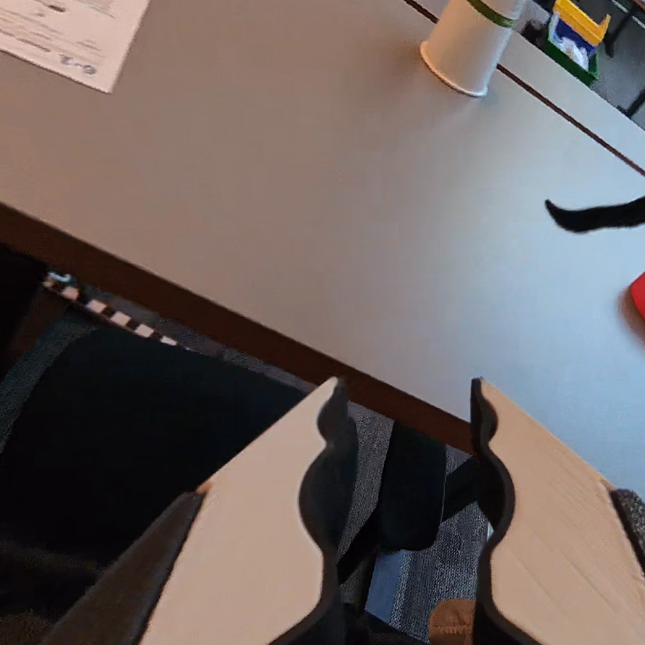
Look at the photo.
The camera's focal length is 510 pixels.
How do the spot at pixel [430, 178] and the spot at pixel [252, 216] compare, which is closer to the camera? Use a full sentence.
Weighing the spot at pixel [430, 178] against the spot at pixel [252, 216] for camera distance, the nearer is the spot at pixel [252, 216].

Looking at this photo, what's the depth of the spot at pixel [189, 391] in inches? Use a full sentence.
The distance from the camera to the spot at pixel [189, 391] is 34.7 inches.

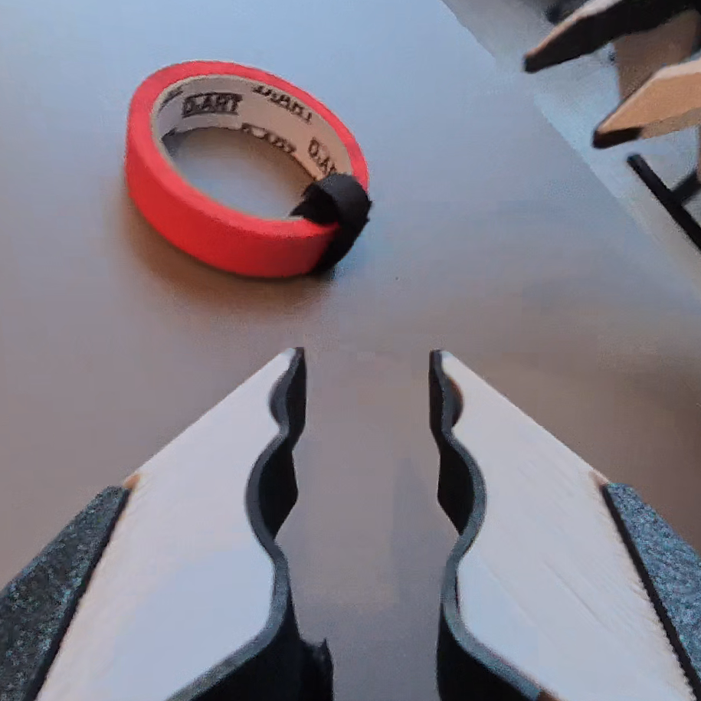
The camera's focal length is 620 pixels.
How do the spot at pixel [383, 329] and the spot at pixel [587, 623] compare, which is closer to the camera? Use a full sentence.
Weighing the spot at pixel [383, 329] against the spot at pixel [587, 623] for camera distance, the nearer is the spot at pixel [587, 623].

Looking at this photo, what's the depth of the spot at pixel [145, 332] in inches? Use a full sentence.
The distance from the camera to the spot at pixel [145, 332] is 9.0 inches.

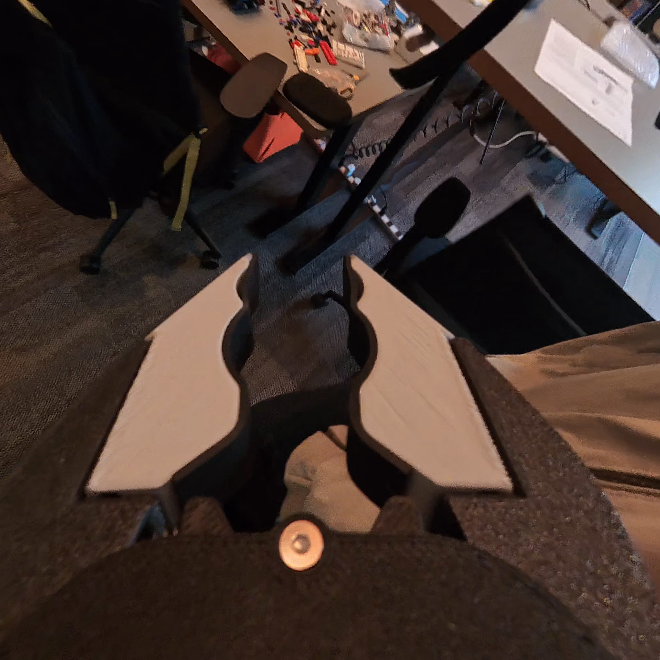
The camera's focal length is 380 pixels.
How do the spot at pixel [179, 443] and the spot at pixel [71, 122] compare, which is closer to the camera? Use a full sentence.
Weighing the spot at pixel [179, 443] against the spot at pixel [71, 122] for camera distance, the nearer is the spot at pixel [179, 443].

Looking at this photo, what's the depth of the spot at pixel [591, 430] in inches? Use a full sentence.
The distance from the camera to the spot at pixel [591, 430] is 10.8 inches.

